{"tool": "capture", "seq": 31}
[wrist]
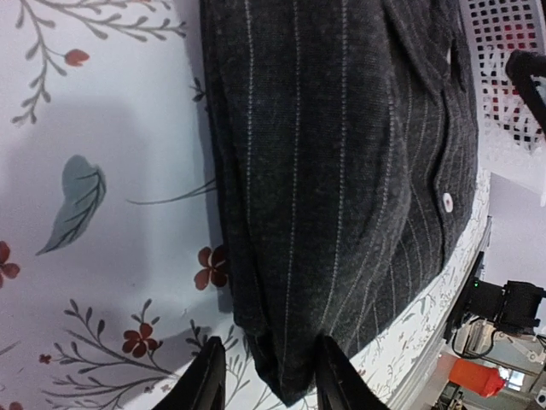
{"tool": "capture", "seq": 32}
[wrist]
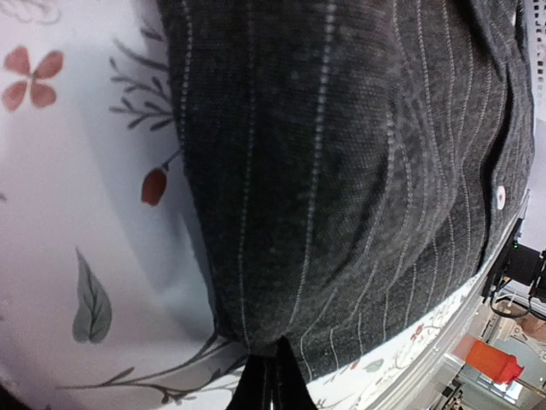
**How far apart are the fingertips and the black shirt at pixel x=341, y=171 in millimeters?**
68

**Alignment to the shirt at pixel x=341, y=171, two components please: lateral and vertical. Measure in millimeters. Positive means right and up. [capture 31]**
[18, 62]

